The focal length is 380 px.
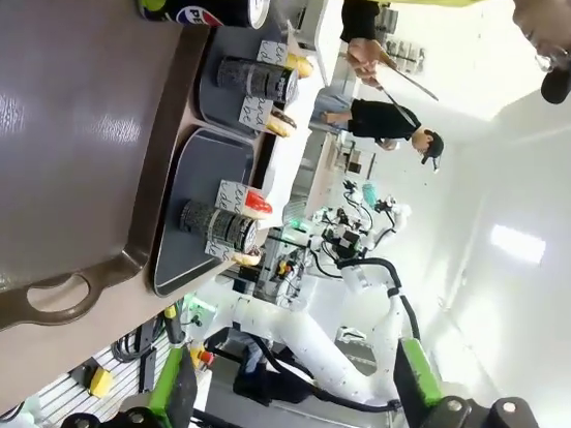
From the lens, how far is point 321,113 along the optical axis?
108.65 inches

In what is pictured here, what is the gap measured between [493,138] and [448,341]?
7.683 ft

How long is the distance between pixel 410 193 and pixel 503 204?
201.8cm

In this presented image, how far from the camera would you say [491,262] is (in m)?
3.058

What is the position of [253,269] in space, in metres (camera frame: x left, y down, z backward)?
(0.236, 0.412, -2.774)

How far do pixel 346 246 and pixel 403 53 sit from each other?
15.022 feet

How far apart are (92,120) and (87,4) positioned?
107mm

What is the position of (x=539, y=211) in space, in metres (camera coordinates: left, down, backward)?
(-1.969, -0.039, -2.449)

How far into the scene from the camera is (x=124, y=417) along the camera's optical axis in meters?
0.092

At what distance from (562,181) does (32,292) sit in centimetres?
297.9

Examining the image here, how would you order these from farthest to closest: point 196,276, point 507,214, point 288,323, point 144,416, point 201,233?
point 507,214 → point 288,323 → point 196,276 → point 201,233 → point 144,416

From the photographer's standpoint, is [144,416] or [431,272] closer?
[144,416]

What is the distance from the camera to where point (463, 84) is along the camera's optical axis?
4.543 meters

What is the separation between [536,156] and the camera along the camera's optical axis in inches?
106.14

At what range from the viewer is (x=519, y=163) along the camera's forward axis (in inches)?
118.59

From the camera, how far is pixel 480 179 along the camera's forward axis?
389.4cm

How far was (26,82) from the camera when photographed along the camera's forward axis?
218 millimetres

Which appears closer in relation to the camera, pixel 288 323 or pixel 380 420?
pixel 288 323

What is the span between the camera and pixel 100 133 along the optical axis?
32.4 centimetres

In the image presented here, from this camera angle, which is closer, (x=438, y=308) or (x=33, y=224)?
(x=33, y=224)

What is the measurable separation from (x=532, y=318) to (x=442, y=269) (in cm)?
229.8

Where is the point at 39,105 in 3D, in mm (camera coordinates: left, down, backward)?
(190, -86, -239)

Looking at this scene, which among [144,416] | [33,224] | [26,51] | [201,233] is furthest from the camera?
[201,233]
